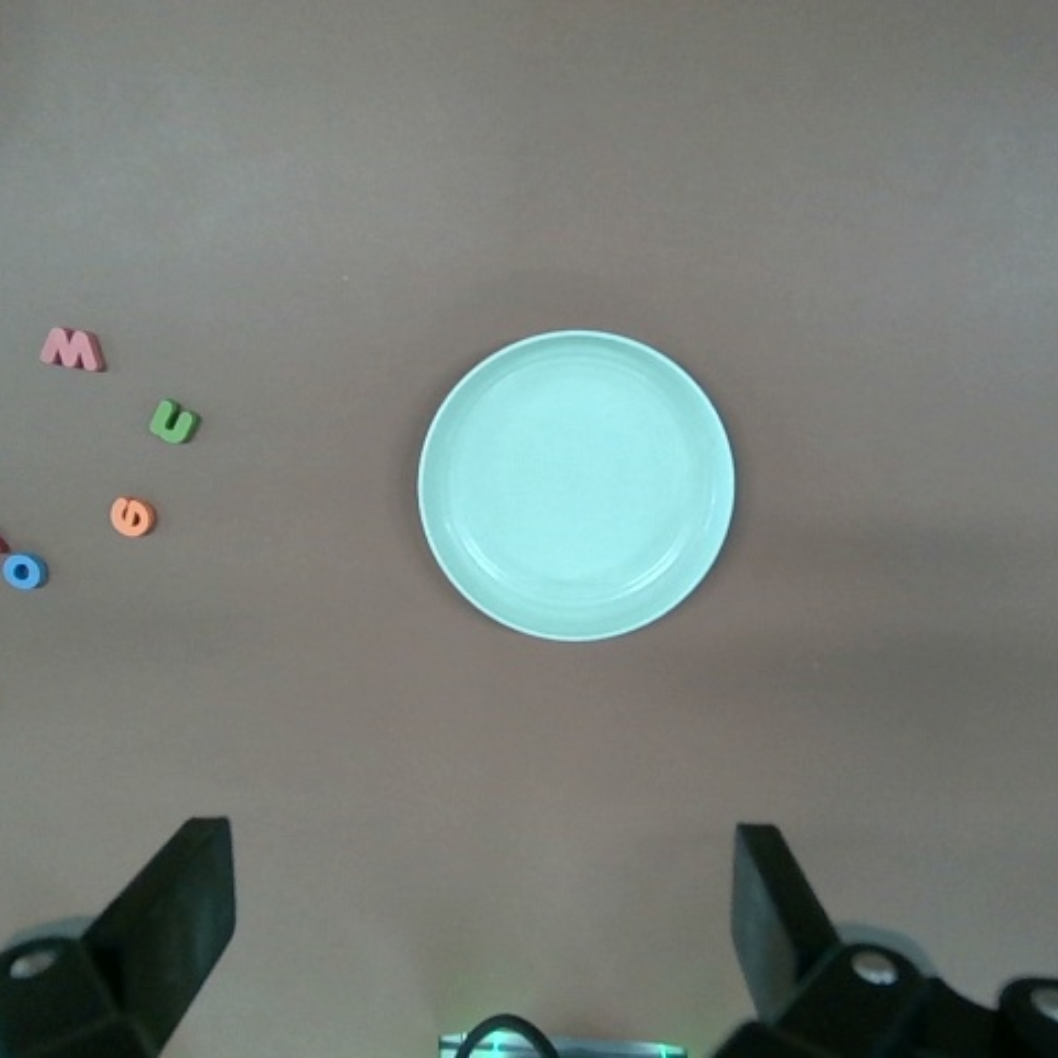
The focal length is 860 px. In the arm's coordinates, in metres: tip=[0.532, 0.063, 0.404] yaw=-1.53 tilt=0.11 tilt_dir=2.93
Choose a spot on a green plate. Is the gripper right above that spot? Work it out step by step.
Green plate: pixel (574, 488)
Spot straight below the gripper: (541, 488)
Error right in the picture ~ 0.021 m
Error up in the picture ~ 0.000 m
Picture right, in the arm's axes = (cos(yaw), sin(yaw)) = (cos(-1.53), sin(-1.53)) = (0.041, -0.999)
Picture up, in the arm's axes = (-sin(yaw), cos(yaw)) = (0.999, 0.041)
Move = error right * picture right + error up * picture up = 0.021 * (0.041, -0.999) + 0.000 * (0.999, 0.041) = (0.001, -0.021) m
Target = tip + move = (0.532, 0.063) + (0.001, -0.021) = (0.533, 0.042) m
Distance to move = sqrt(0.001**2 + (-0.021)**2) = 0.021 m
Lined up (within 0.02 m)? 0.021 >= 0.02, so no
